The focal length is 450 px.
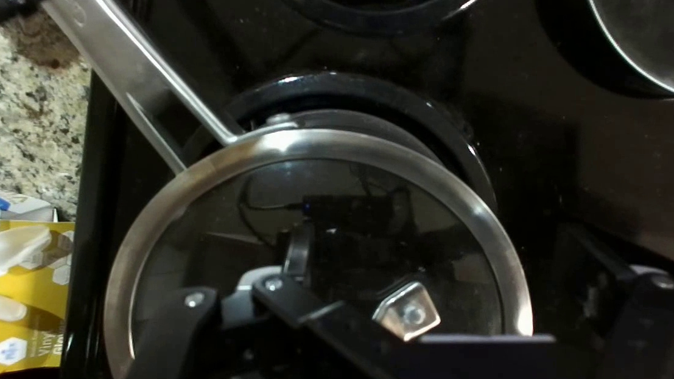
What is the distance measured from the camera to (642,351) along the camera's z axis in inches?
3.16

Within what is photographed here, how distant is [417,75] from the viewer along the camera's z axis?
28.5 cm

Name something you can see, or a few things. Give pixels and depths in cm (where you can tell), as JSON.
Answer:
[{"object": "glass lid", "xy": [230, 246]}, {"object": "yellow glove box", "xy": [42, 283], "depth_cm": 33.0}]

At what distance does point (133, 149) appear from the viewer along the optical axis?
297 millimetres

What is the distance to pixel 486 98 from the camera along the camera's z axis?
286mm

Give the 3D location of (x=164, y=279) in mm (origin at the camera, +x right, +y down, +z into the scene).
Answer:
(-72, 38, 189)

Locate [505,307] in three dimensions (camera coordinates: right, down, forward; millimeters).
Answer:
(70, 49, 182)

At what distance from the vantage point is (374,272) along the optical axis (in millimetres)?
180

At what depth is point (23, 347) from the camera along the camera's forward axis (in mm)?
340

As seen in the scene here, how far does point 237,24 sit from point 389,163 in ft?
0.541

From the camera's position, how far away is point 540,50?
0.279 metres

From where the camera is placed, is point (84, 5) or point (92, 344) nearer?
point (84, 5)

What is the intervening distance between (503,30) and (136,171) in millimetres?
252

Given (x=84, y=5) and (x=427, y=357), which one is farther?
(x=84, y=5)

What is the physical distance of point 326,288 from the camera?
182 millimetres

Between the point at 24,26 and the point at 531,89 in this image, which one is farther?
the point at 24,26

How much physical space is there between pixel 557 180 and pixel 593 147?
0.103ft

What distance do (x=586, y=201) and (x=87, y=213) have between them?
33.2 cm
